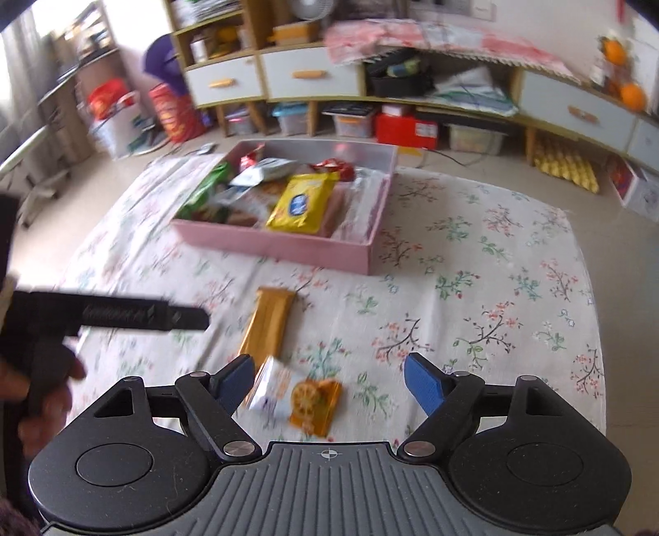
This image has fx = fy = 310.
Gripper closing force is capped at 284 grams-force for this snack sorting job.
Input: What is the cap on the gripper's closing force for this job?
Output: The closing force is capped at 284 grams-force.
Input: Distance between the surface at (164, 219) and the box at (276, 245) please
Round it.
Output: 23 centimeters.
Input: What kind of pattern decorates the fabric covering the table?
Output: It has a floral pattern of small branches, leaves and blossoms on a pale background.
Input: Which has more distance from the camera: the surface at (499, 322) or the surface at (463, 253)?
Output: The surface at (463, 253).
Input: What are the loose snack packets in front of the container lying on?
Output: A tablecloth
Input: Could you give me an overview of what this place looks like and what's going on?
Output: A gripper is held over a table that has an open container of packaged snacks and a couple of loose wrapped items on it. Behind the table is a room with low drawers, shelves, storage bins and assorted household things. A hand is visible at the left edge.
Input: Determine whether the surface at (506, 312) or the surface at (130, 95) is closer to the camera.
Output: The surface at (506, 312).
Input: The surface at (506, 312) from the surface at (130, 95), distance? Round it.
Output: 194 centimeters.
